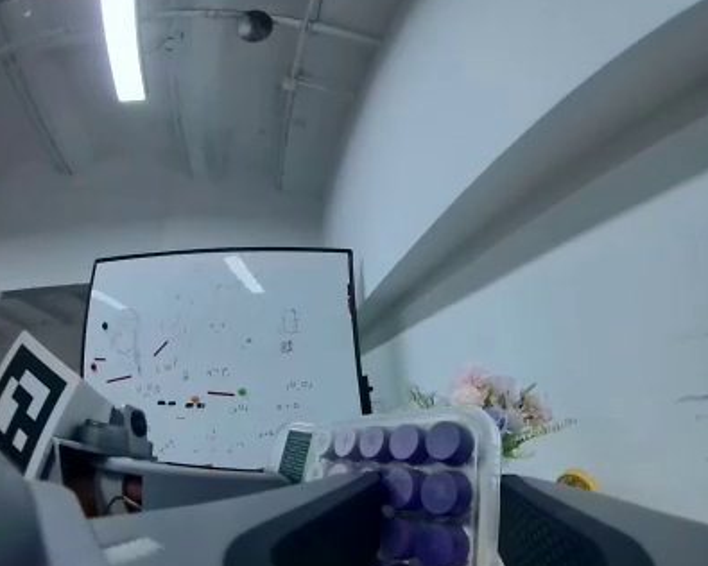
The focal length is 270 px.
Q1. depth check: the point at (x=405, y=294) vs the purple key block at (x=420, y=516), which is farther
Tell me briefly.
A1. Probably the point at (x=405, y=294).

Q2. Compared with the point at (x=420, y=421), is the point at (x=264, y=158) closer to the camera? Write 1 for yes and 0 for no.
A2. 0

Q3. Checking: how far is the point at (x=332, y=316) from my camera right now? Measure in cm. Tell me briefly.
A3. Maybe 111.1 centimetres.

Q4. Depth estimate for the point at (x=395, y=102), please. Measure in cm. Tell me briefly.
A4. Maybe 105.4 centimetres.

